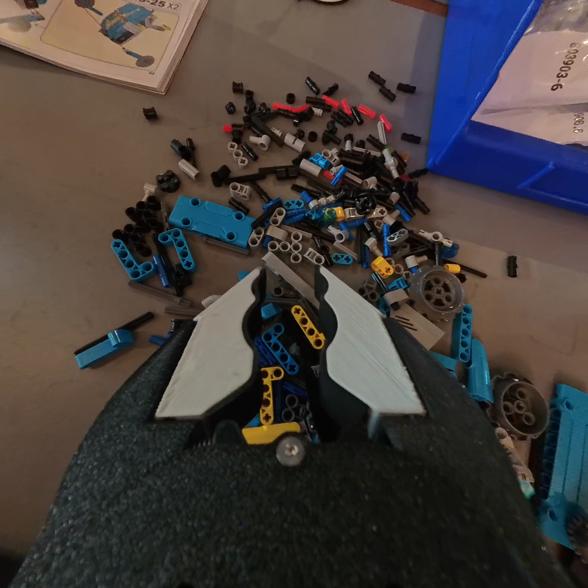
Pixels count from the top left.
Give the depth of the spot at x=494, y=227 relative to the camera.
197 millimetres.

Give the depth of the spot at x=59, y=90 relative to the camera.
194 millimetres.

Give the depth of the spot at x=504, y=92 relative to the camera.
164 millimetres.

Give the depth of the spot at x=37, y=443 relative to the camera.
137 millimetres.

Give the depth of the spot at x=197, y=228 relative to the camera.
169 millimetres.

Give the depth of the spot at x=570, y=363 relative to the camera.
174 millimetres.

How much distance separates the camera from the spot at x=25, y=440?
Somewhere near 137 millimetres.

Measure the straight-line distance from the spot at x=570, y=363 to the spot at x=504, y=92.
roughly 192 millimetres

